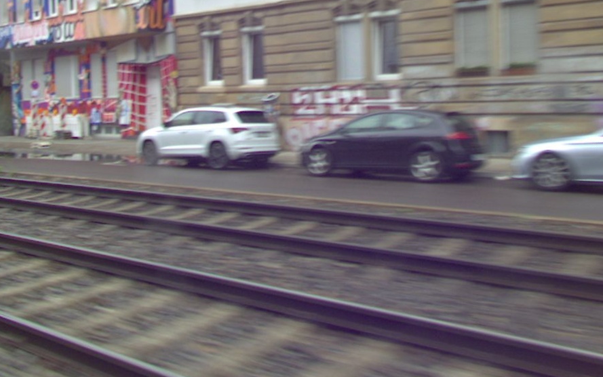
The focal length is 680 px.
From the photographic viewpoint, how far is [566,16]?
15066 millimetres

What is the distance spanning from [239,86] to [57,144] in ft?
37.9

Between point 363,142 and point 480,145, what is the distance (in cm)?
232

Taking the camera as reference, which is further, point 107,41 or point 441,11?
point 107,41

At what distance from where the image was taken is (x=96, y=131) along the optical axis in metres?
30.2

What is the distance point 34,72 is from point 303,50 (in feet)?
62.7

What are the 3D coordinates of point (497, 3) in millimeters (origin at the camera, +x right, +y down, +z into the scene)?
(4651, -4268, 15978)

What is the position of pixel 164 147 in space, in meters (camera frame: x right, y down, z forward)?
(-3.73, -1.08, 18.20)

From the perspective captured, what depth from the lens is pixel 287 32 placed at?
778 inches

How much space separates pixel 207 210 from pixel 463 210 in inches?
139

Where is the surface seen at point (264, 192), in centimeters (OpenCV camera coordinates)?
(-65, 6, 1174)

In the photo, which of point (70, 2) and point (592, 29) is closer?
point (592, 29)

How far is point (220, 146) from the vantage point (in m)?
17.0

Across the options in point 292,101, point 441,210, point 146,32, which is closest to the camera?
point 441,210

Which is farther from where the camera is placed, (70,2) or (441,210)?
(70,2)

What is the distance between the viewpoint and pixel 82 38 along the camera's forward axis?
28.3 meters

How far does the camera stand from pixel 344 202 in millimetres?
9366

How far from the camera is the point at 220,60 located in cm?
2177

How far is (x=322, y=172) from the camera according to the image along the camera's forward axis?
14.9m

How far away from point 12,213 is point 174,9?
14596 millimetres

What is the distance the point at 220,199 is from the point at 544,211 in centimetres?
425

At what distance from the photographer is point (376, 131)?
1421 cm

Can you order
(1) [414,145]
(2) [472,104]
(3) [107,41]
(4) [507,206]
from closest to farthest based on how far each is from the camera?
1. (4) [507,206]
2. (1) [414,145]
3. (2) [472,104]
4. (3) [107,41]
